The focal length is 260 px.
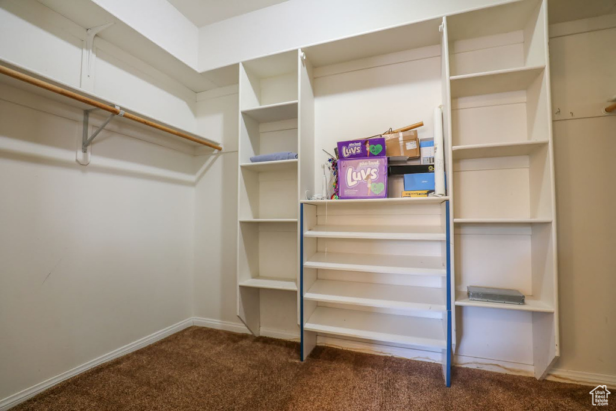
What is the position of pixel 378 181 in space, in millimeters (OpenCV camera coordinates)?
(449, -154, 1669)

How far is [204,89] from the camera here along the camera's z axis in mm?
2492

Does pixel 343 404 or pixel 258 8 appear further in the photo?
pixel 258 8

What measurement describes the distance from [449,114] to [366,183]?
0.62 metres

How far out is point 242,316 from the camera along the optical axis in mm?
1998

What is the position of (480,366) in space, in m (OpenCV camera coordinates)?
(1.12, 1.04, 1.69)

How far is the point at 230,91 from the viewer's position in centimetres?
240

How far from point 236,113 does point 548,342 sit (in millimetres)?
2702

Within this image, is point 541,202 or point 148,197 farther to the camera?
point 148,197

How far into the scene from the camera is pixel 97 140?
174 centimetres

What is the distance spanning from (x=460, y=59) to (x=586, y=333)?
186 cm

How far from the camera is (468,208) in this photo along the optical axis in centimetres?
173

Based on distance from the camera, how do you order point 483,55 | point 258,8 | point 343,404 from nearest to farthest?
1. point 343,404
2. point 483,55
3. point 258,8

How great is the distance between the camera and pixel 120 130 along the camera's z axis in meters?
1.87

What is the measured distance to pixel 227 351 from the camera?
1935 millimetres

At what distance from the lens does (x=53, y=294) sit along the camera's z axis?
1516 mm

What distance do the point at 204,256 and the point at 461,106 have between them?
2397 millimetres

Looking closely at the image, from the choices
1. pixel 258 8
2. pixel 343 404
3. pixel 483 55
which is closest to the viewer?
pixel 343 404

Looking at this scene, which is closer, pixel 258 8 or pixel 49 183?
pixel 49 183

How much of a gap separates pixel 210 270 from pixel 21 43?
6.22ft

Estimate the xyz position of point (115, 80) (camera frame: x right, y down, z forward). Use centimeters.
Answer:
(-138, -89, 186)

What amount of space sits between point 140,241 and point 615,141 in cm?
320

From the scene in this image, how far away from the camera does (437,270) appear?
1.52 meters
